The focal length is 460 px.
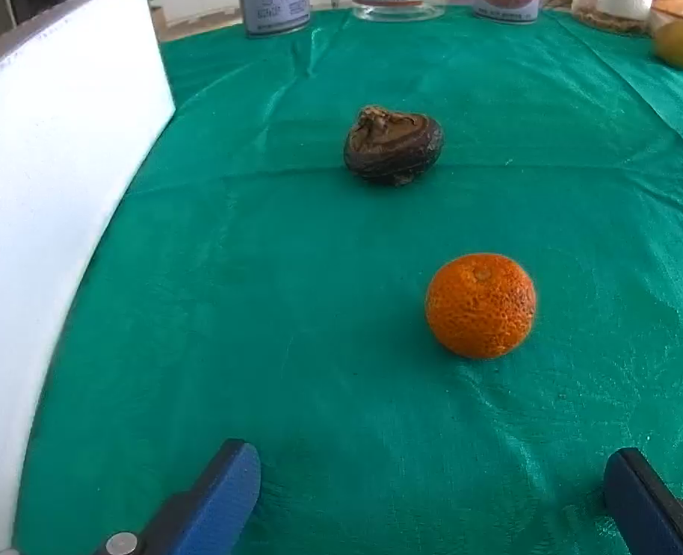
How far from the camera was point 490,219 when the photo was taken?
17.0 cm

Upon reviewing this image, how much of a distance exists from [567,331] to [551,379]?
1.9 centimetres

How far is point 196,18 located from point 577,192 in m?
2.759

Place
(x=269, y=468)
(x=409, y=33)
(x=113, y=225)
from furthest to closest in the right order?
1. (x=409, y=33)
2. (x=113, y=225)
3. (x=269, y=468)

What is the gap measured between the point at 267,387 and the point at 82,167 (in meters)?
0.135

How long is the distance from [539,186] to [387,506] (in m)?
0.144

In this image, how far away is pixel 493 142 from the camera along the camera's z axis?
8.21 inches

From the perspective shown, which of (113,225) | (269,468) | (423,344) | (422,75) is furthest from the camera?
(422,75)

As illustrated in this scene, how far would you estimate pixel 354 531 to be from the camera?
0.330 feet

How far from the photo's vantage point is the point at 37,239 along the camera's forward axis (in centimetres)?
14.9

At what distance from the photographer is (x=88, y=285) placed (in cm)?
17.7

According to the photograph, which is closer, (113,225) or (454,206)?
(454,206)

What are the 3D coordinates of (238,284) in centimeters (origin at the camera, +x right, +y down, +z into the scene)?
(-3.7, 0.2, 16.3)

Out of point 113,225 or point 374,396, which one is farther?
point 113,225

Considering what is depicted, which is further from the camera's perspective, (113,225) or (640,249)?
(113,225)

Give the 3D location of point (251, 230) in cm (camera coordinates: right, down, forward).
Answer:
(-3.6, -1.9, 18.2)

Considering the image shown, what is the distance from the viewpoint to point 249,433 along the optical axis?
123mm

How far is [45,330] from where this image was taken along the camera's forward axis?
15.0 centimetres

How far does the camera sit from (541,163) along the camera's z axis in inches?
7.63

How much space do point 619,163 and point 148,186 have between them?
234 millimetres

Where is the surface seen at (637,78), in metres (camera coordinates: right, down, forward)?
(0.206, -0.154, 0.264)

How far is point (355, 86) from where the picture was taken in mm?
267

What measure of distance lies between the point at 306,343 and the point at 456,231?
0.229 feet
